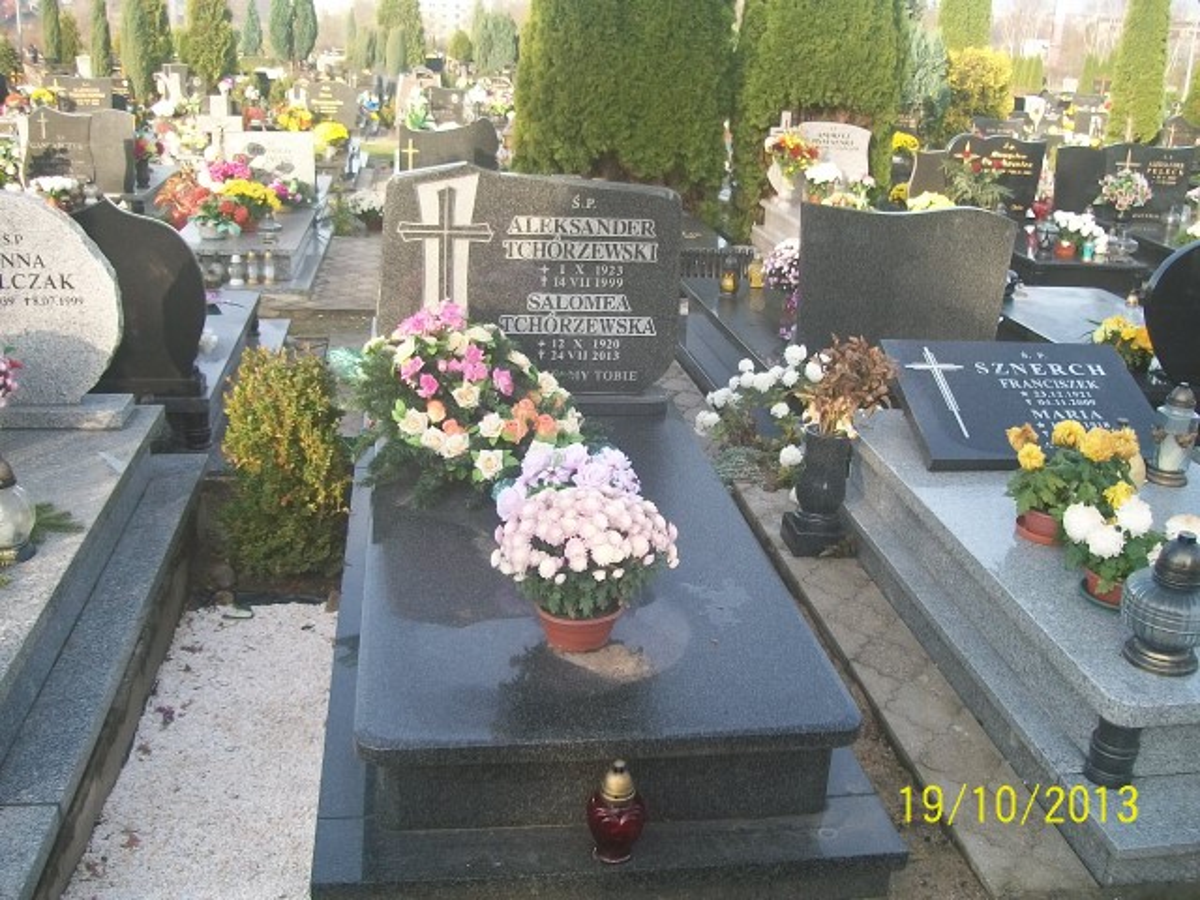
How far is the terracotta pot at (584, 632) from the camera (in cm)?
244.4
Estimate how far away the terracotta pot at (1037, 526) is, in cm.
306.8
